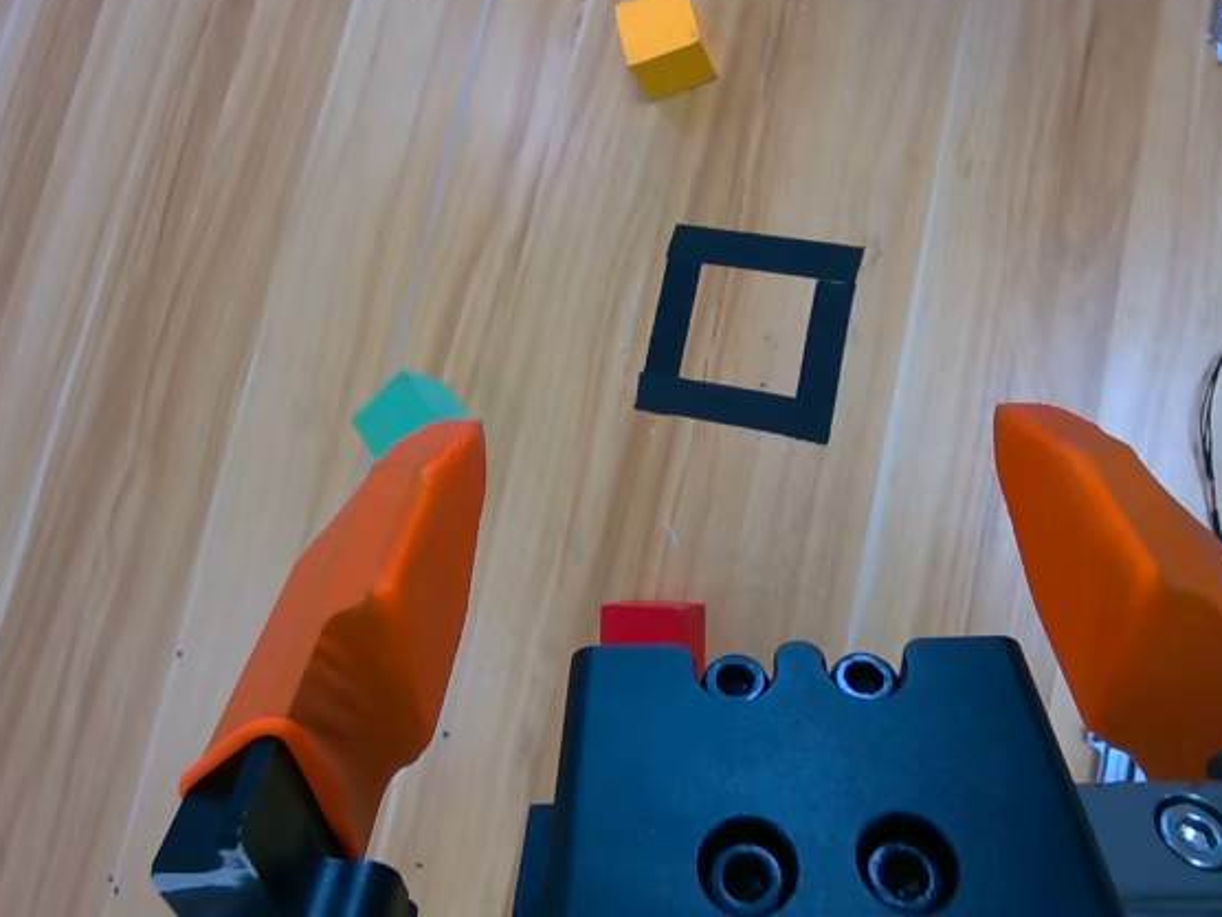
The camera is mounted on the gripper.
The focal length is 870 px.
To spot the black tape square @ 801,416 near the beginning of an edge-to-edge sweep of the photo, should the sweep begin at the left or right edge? right
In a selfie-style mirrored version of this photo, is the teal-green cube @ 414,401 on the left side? no
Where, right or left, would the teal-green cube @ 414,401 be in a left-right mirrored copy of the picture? right
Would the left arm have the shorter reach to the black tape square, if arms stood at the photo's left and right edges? no
